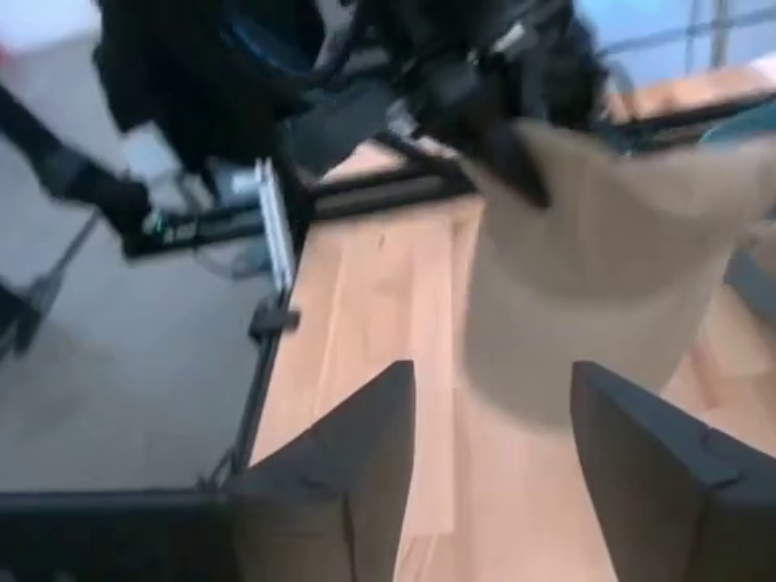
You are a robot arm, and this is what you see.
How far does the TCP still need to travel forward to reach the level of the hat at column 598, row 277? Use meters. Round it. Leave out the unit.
0.17
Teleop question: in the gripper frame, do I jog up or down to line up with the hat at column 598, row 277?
down
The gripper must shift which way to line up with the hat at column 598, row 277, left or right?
right
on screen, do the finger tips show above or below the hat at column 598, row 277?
below
